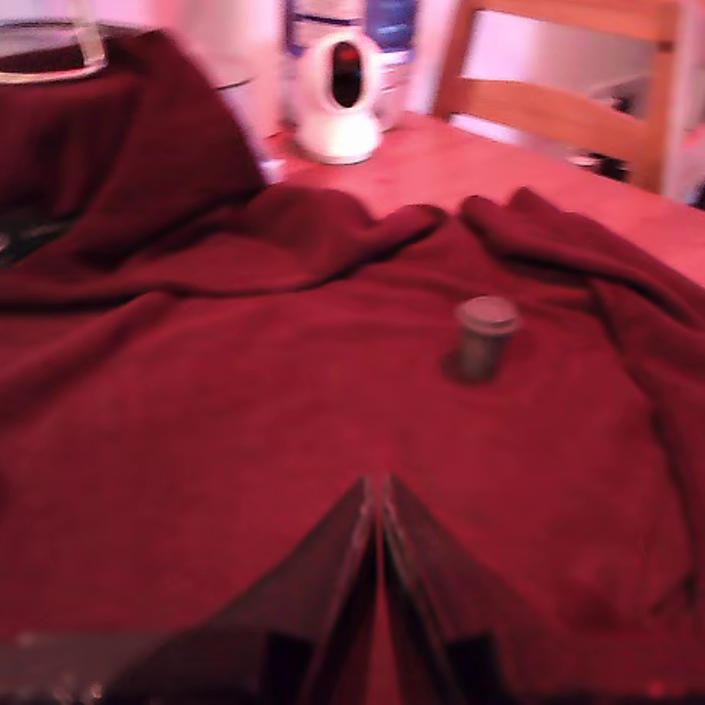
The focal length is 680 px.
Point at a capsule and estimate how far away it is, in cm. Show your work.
Location: (481, 337)
Edges: (488, 296), (488, 379)
Apparent size = 379 - 296 = 83 px
Physical size ≈ 5.0 cm
Distance from the camera = focal length · physical size / apparent size = 680 · 5.0 / 83 = 41.0 cm
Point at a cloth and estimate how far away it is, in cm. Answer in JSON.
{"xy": [161, 432], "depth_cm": 35.9}
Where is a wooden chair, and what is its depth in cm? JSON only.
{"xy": [557, 108], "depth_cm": 85.9}
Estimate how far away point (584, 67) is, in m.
1.279
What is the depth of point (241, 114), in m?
0.511
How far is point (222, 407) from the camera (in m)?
0.378
